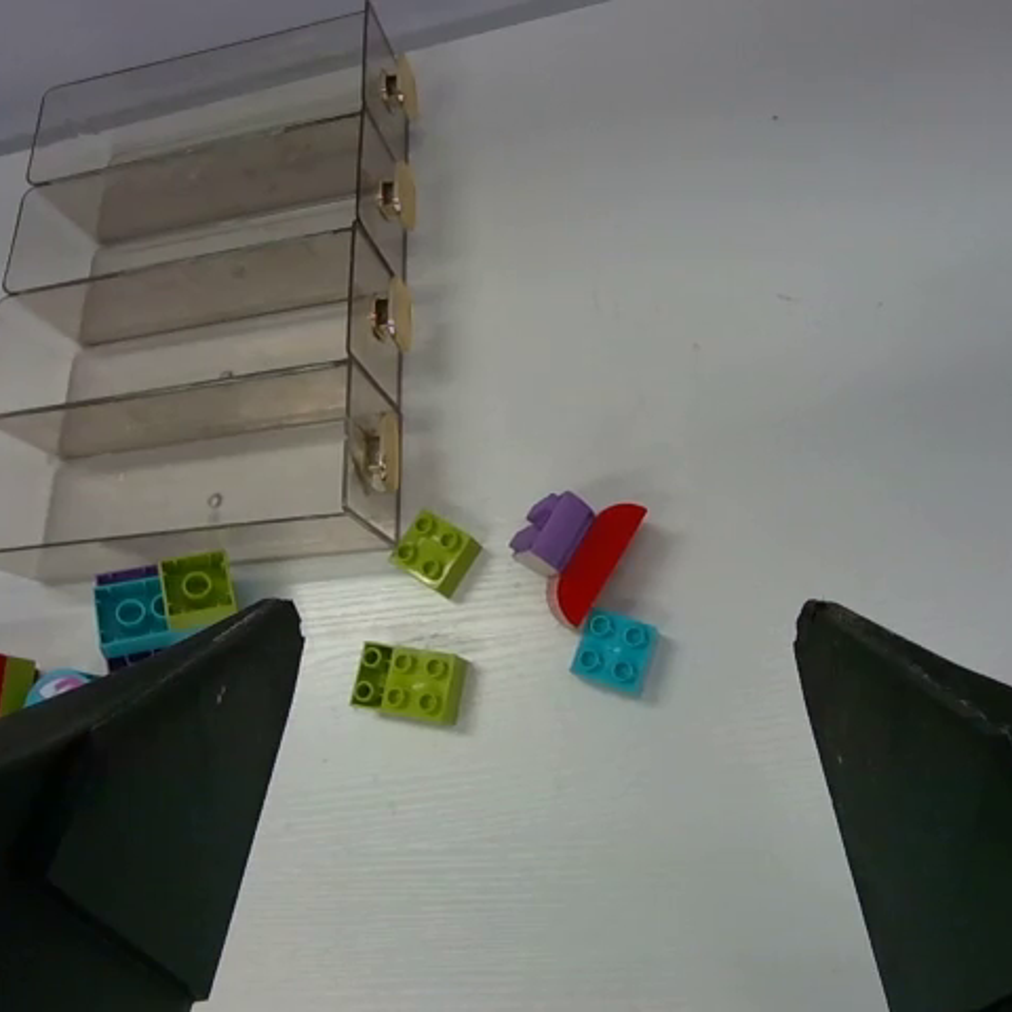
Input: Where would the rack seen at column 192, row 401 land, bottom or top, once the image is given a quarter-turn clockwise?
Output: top
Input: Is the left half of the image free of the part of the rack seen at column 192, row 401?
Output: no
